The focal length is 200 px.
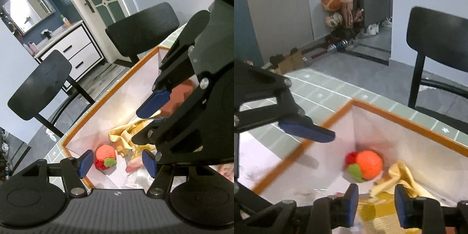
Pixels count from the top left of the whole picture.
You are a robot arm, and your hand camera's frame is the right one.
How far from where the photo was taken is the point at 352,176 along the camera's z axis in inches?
11.35

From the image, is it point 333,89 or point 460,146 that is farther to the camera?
point 333,89

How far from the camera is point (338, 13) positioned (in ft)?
8.324

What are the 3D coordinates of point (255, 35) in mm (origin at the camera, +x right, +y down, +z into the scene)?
(-1072, -916, 1957)

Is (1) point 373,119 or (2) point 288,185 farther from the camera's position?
(1) point 373,119

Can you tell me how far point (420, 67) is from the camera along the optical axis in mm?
737

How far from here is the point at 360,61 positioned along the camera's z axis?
2.146 m

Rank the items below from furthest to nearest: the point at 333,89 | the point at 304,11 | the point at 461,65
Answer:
the point at 304,11
the point at 461,65
the point at 333,89

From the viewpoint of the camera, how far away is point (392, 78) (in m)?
1.831

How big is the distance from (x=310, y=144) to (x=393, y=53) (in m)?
1.884

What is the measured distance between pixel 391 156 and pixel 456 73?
1.647m

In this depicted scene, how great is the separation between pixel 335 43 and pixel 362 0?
813mm

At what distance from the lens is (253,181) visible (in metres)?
0.319

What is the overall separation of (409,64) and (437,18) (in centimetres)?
130.9

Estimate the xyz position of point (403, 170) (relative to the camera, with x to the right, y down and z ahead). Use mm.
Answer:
(70, 72, 260)

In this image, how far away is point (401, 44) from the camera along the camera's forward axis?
71.02 inches

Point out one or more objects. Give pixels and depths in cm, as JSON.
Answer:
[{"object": "yellow cloth", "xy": [402, 177], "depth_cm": 26.3}]

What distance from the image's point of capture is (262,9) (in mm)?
1874
